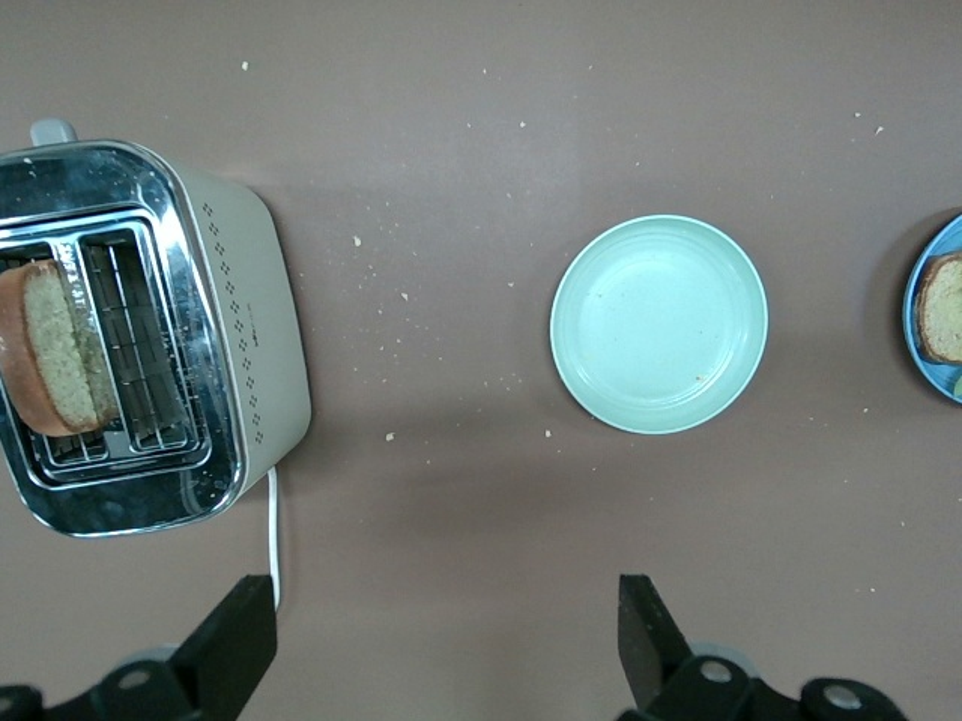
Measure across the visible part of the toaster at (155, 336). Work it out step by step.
Physical span ≈ 23.9 cm
Endpoints: (155, 153), (155, 529)
Span in the image = 529 - 153 = 376 px
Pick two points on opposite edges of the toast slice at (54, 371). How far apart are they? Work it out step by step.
Physical span ≈ 10.0 cm
Endpoints: (25, 264), (72, 434)
Span in the image = sqrt((72 - 25)^2 + (434 - 264)^2) = 176 px
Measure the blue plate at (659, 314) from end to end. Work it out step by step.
Physical span ≈ 19.9 cm
Endpoints: (580, 402), (737, 245)
Span in the image = sqrt((737 - 580)^2 + (402 - 245)^2) = 222 px
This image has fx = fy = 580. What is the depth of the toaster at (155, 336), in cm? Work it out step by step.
Depth = focal length * physical span / span in the image = 580 * 23.9 / 376 = 36.9 cm
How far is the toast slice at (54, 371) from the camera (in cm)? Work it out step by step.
Depth = focal length * physical span / span in the image = 580 * 10.0 / 176 = 33.0 cm
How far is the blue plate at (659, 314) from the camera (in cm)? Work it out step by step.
Depth = focal length * physical span / span in the image = 580 * 19.9 / 222 = 52.0 cm
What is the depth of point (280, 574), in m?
0.58
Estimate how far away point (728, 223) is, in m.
0.54
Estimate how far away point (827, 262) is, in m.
0.54
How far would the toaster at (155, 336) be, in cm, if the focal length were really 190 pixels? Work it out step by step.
Depth = focal length * physical span / span in the image = 190 * 23.9 / 376 = 12.1 cm
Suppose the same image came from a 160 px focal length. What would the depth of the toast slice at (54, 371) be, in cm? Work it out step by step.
Depth = focal length * physical span / span in the image = 160 * 10.0 / 176 = 9.1 cm
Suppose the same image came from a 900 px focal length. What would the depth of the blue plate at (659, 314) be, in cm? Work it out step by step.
Depth = focal length * physical span / span in the image = 900 * 19.9 / 222 = 80.7 cm
